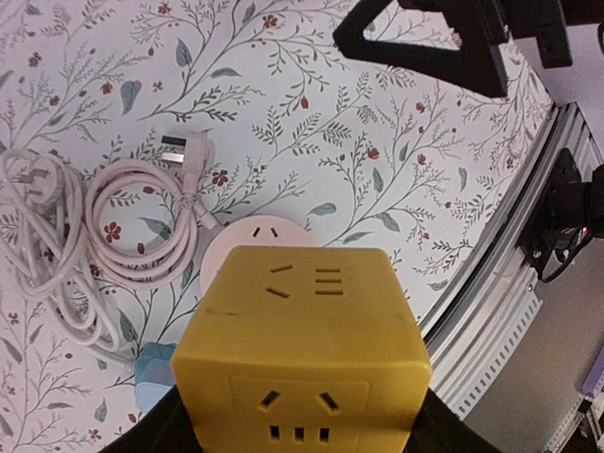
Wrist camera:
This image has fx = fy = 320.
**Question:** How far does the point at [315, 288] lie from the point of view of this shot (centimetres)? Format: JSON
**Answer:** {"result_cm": 9}

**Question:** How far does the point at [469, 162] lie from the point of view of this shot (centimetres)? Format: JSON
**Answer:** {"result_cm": 33}

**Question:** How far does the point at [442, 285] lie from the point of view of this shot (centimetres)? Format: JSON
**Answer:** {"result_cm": 32}

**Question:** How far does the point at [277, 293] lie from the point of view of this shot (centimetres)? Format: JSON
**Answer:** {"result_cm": 9}

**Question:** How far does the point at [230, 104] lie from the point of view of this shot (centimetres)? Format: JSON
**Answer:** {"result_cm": 27}

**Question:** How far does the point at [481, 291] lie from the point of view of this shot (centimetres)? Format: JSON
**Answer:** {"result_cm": 33}

